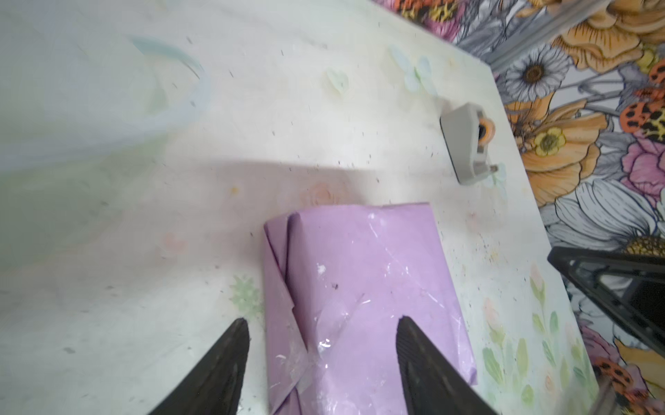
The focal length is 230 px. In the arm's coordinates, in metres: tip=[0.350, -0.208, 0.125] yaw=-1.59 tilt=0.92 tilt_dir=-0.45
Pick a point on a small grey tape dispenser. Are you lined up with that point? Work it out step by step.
Small grey tape dispenser: at (464, 144)
Where the gripper would land if lowered vertically: (253, 313)
Error right in the image ≈ 0.308 m
Error up in the image ≈ 0.222 m
Image right, in the arm's axes = (cos(yaw), sin(yaw)) = (cos(-1.59), sin(-1.59)) = (-0.019, -1.000)
Image up, in the arm's axes = (-sin(yaw), cos(yaw)) = (1.000, -0.019)
Move = error right × image right + error up × image up = 0.308 × (-0.019, -1.000) + 0.222 × (1.000, -0.019) = (0.216, -0.312) m
Goal = tip + move = (0.350, -0.208) + (0.216, -0.312) = (0.566, -0.520) m
Length of the move = √(0.216² + (-0.312)²) = 0.379 m
Lined up (within 0.02 m)? 0.379 ≥ 0.02, so no
